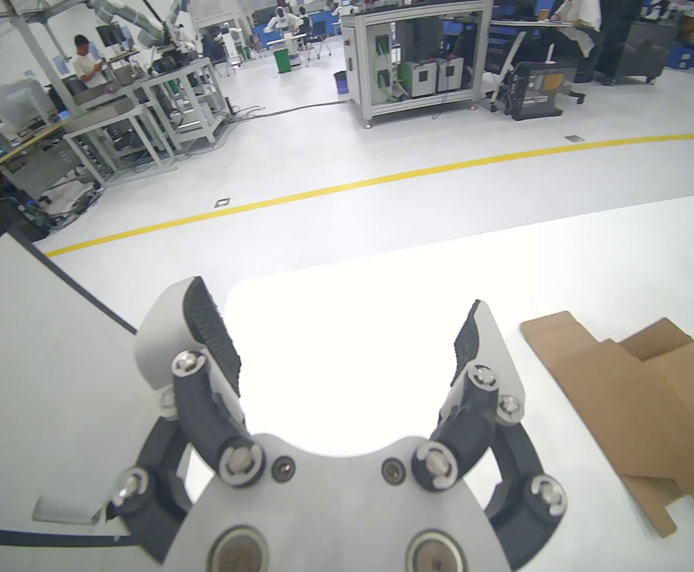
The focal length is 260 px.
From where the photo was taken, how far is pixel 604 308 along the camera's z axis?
0.332 metres

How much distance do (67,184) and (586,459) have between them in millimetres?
5331

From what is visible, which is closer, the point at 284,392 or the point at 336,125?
the point at 284,392

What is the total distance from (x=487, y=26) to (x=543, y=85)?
0.706 m

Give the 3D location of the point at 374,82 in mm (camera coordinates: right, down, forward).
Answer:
(338, -1913, 2327)

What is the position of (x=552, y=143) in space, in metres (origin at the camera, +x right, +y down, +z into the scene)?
(1.629, -1.101, 1.851)

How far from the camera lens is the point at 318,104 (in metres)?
3.387

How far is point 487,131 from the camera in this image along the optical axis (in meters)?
2.117

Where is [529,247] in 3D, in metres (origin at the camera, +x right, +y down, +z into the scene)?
(0.320, -0.069, 0.421)

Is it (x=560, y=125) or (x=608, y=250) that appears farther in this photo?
(x=560, y=125)

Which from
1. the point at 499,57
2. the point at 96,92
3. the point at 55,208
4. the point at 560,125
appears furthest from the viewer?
the point at 55,208

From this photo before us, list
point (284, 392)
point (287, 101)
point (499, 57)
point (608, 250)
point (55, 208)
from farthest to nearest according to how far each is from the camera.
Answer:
1. point (287, 101)
2. point (55, 208)
3. point (499, 57)
4. point (608, 250)
5. point (284, 392)

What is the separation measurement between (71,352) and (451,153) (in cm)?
236.5

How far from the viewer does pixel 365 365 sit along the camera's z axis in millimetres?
345

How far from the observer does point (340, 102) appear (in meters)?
3.270

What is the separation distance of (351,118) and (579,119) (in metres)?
2.133

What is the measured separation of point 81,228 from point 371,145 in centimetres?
288.7

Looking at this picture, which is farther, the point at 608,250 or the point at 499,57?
the point at 499,57

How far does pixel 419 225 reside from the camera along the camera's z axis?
151.2 cm

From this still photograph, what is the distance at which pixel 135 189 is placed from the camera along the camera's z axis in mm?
2697

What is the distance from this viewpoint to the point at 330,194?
1895mm

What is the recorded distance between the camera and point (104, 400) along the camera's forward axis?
0.449m

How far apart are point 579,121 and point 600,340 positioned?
2.891m
